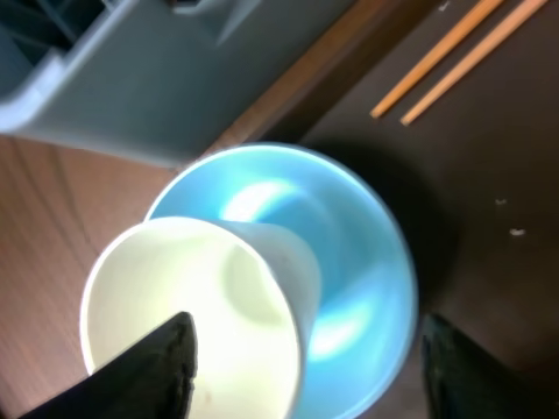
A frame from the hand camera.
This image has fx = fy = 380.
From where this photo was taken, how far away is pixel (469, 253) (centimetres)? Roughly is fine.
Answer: Looks like 17 cm.
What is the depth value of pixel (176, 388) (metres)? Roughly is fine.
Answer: Roughly 0.09 m.
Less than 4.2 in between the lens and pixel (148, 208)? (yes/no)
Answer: no
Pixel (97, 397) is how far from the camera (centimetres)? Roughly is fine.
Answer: 6 cm, roughly.
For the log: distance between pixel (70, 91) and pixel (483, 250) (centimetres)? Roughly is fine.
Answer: approx 18 cm
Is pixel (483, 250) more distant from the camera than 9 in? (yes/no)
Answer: no
